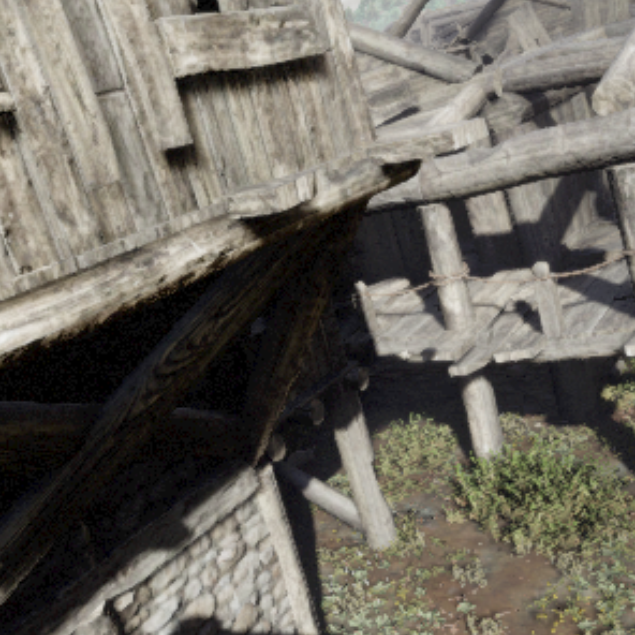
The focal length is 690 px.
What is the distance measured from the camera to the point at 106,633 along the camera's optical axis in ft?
17.4

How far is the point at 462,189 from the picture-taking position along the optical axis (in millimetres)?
9542

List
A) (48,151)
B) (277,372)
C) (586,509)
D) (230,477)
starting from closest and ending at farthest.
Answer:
(48,151) → (277,372) → (230,477) → (586,509)

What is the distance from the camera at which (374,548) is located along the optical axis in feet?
32.1

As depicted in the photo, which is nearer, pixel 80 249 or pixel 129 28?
pixel 80 249

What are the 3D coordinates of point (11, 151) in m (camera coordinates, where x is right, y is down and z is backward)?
(-1.32, -0.72, -2.81)

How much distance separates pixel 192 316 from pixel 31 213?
176cm

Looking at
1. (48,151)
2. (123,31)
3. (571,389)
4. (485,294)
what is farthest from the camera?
(571,389)

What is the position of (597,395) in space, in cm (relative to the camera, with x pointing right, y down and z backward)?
(438, 132, -1207)

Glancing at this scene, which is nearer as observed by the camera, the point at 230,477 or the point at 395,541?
the point at 230,477

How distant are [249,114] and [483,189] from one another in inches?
231

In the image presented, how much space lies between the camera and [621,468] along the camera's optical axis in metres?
10.5

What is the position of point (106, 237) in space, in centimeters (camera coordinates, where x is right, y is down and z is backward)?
(-102, -38, -317)

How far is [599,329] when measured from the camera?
909cm

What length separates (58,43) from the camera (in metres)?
3.02

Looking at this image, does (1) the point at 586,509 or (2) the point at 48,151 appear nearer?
(2) the point at 48,151

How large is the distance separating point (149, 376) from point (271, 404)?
223 centimetres

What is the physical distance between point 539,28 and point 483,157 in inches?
324

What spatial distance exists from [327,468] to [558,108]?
7136 millimetres

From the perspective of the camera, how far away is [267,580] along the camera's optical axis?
717cm

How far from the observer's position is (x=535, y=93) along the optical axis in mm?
11613

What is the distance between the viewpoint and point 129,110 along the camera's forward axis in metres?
3.37

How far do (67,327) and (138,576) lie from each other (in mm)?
3645
